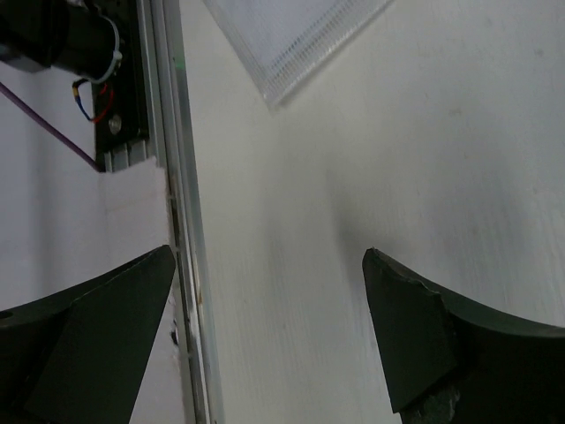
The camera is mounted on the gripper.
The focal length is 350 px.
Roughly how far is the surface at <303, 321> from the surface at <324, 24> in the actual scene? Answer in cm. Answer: Close to 20.4 cm.
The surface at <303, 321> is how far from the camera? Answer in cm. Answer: Somewhere near 24.0 cm.
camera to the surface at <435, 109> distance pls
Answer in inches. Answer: The camera is 7.7 in from the surface at <435, 109>.
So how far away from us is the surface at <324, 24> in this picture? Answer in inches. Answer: 9.1 in from the camera.
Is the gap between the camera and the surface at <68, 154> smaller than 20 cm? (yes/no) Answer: No
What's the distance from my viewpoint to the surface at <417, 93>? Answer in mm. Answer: Somewhere near 201 mm.
